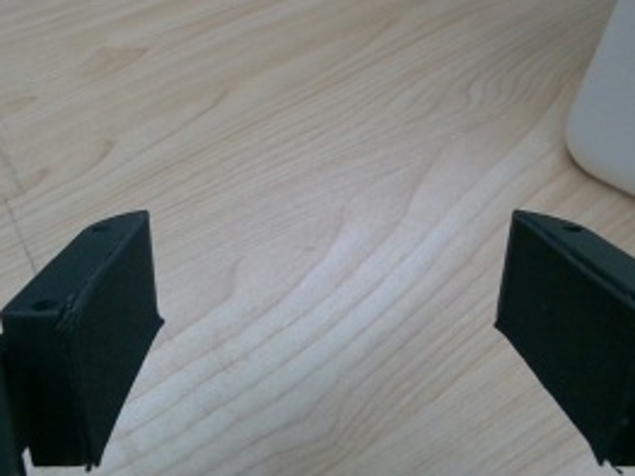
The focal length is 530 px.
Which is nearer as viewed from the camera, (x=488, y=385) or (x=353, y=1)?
(x=488, y=385)

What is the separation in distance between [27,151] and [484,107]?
8.81 inches

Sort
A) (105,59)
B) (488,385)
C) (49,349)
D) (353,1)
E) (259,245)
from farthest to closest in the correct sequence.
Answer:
(353,1) → (105,59) → (259,245) → (488,385) → (49,349)

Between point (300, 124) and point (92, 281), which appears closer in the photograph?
point (92, 281)

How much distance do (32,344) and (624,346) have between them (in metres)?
0.083

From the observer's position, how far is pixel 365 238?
21.5 cm

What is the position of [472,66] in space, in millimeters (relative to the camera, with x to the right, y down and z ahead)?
(81, -91, 282)

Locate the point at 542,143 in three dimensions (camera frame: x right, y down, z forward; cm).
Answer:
(10.3, -4.3, 24.7)

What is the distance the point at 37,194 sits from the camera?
0.229 metres

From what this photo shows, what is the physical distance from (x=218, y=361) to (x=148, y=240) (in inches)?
3.44

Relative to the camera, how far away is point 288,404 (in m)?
0.174

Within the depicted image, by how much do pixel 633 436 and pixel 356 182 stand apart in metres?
0.166

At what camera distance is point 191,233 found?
21.6 centimetres

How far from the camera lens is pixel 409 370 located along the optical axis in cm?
18.2

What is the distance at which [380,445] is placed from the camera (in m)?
0.167

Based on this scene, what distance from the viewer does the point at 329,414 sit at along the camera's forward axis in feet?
0.565

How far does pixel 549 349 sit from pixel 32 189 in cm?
22.2

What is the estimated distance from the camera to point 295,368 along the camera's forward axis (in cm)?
18.2

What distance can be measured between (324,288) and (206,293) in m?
0.045

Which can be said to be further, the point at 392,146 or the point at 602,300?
the point at 392,146

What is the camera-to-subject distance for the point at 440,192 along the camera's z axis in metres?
0.229

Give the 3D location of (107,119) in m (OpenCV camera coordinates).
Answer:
(-0.106, -0.060, 0.258)

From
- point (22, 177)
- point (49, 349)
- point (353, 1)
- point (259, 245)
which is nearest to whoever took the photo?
point (49, 349)
